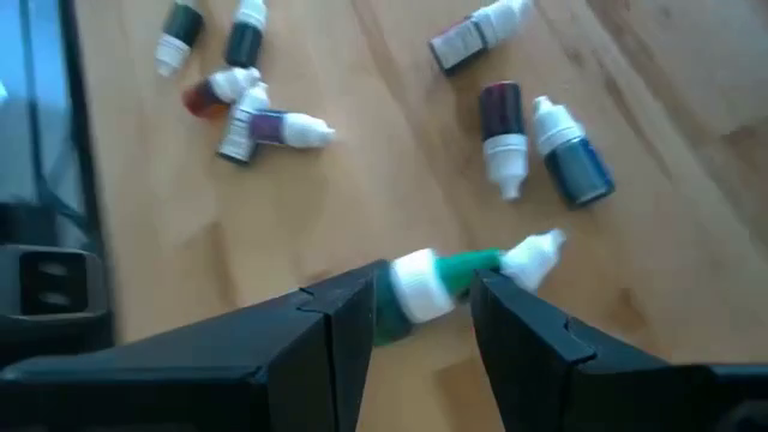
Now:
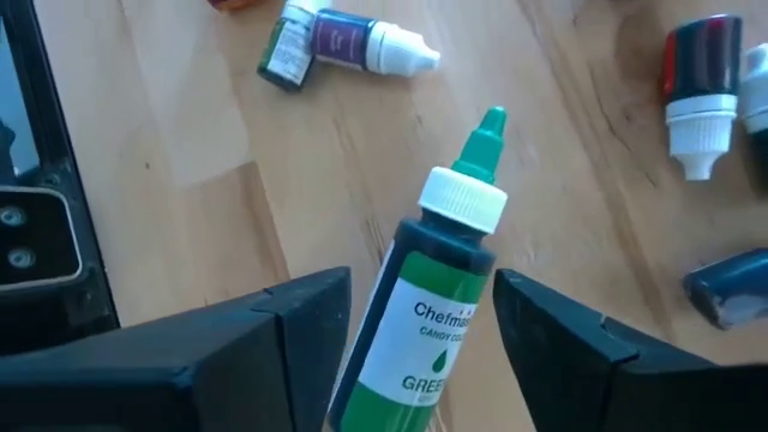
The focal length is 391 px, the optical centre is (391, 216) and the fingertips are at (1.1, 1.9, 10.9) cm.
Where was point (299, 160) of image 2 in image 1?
[249, 215]
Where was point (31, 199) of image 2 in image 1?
[69, 257]
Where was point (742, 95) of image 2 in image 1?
[530, 133]
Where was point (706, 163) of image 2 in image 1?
[512, 184]
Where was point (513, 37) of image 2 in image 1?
[386, 114]
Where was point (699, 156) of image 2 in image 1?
[505, 179]
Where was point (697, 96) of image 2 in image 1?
[496, 136]
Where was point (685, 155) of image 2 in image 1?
[498, 179]
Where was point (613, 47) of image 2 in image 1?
[454, 112]
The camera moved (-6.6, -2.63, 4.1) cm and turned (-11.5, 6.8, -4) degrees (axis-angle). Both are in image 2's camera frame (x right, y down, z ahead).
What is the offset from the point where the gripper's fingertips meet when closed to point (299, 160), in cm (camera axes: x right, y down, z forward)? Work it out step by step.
Match in image 1: (249, 215)
Lens distortion: small
Corrected for the turn = (249, 215) rotated by (11.5, -6.8, 4) degrees = (193, 121)
Disparity in x = 193 - 299 = -106 px
Pixels from centre = 193 - 391 = -198 px
Depth = (focal length * move right - pixels from centre * move ahead) / disparity = (391 * (-6.6) - (-198) * 4.1) / (-106) = (-2580.6 - (-811.8)) / (-106) = -1768.8 / (-106) = 16.7 cm
Right of the camera = (x - centre x) * depth / focal length = (299 - 391) * 16.7 / 391 = -3.9 cm
Down from the camera = (y - centre y) * depth / focal length = (160 - 216) * 16.7 / 391 = -2.4 cm
From the fingertips = (right, down, depth) - fingertips = (-3.9, -2.4, 16.7) - (1.1, 1.9, 10.9) = (-5.0, -4.3, 5.8) cm
If I closed now, would that point be between the fingertips? no
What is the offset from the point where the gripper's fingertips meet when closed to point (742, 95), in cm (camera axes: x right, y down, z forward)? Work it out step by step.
Match in image 1: (530, 133)
Lens distortion: small
Corrected for the turn = (530, 133) rotated by (11.5, -6.8, 4) degrees = (495, 60)
Disparity in x = 495 - 742 = -247 px
Pixels from centre = 495 - 391 = 104 px
Depth = (focal length * move right - pixels from centre * move ahead) / disparity = (391 * (-6.6) - 104 * 4.1) / (-247) = (-2580.6 - 426.4) / (-247) = -3007 / (-247) = 12.2 cm
Right of the camera ~ 11.1 cm
Down from the camera ~ -3.8 cm
From the fingertips = (right, down, depth) - fingertips = (11.1, -3.8, 12.2) - (1.1, 1.9, 10.9) = (10.0, -5.7, 1.3) cm
If I closed now, would that point be between the fingertips? no
